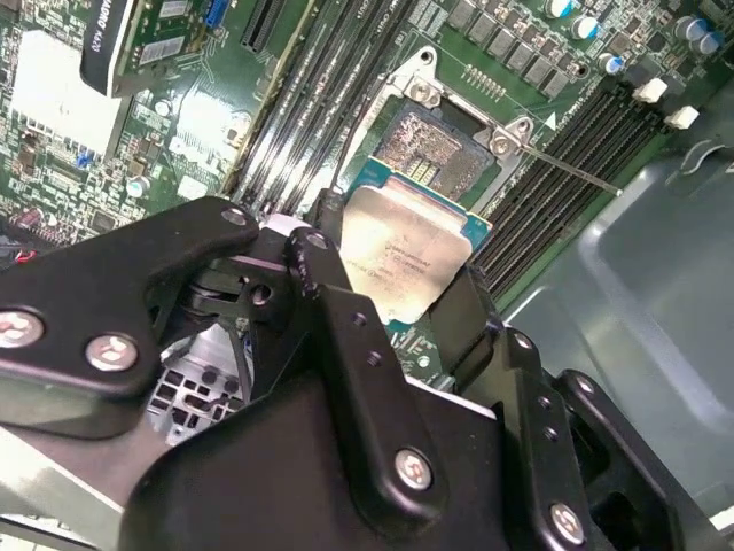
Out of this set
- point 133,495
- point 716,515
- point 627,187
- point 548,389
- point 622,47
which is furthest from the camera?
point 627,187

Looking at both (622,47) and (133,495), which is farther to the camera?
(622,47)

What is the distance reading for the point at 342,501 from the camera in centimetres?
6.0

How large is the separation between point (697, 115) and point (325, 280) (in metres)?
0.211

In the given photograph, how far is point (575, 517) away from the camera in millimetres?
68

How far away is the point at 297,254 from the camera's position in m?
0.105

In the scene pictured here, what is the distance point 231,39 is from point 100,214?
0.121 m

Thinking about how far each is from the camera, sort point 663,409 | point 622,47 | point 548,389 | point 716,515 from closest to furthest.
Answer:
point 548,389
point 716,515
point 663,409
point 622,47

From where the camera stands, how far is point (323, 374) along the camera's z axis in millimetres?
78

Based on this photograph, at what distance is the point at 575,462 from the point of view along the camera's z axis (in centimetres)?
8.1

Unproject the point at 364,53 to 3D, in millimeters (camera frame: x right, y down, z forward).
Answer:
(-1, -97, 200)

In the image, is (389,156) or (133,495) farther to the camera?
(389,156)

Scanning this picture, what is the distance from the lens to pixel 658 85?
0.187m

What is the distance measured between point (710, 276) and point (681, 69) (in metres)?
0.097

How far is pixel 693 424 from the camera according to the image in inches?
5.80

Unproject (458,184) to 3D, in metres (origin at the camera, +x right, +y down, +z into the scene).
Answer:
(0.047, -0.045, 0.228)

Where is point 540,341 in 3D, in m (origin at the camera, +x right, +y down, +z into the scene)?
(0.091, 0.035, 0.234)

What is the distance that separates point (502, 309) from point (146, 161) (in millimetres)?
213

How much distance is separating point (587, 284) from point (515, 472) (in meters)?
0.173

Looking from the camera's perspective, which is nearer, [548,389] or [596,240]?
[548,389]

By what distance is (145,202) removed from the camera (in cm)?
24.2

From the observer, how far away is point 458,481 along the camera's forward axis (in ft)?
0.237

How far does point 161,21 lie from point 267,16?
0.171 feet
